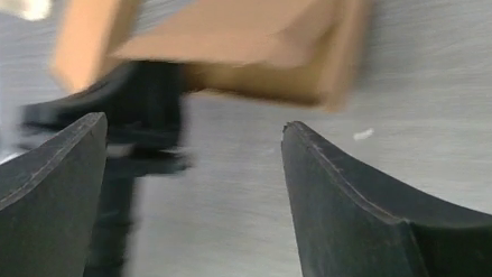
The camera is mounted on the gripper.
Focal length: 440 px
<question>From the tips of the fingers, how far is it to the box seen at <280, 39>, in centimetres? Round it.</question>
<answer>9 centimetres.</answer>
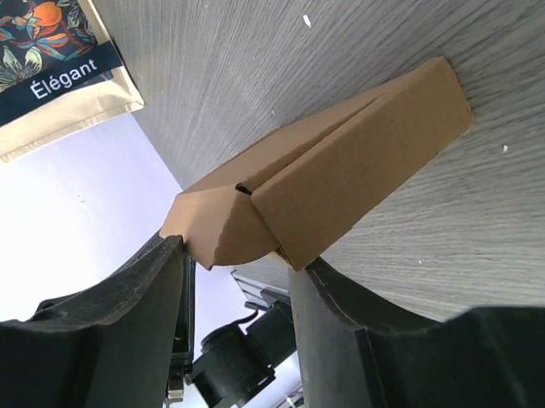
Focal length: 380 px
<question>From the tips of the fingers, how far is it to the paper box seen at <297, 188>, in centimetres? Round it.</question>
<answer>5 centimetres.</answer>
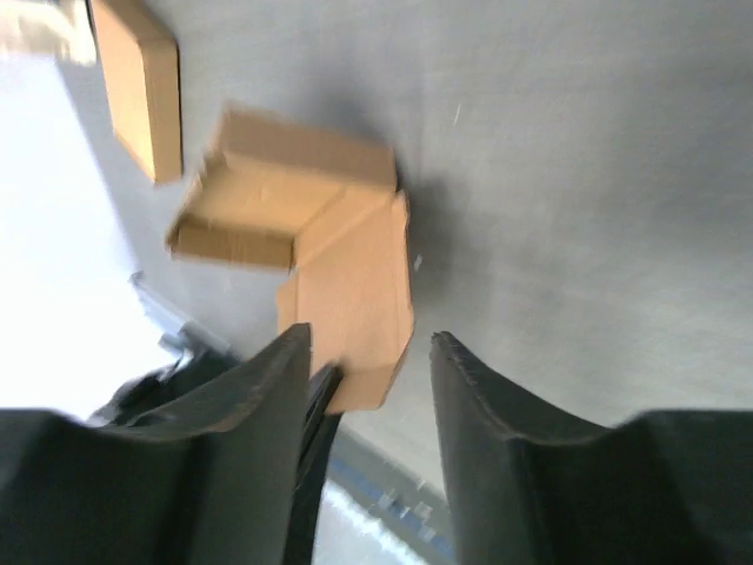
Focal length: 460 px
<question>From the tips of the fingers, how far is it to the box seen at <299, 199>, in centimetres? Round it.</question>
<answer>15 centimetres.</answer>
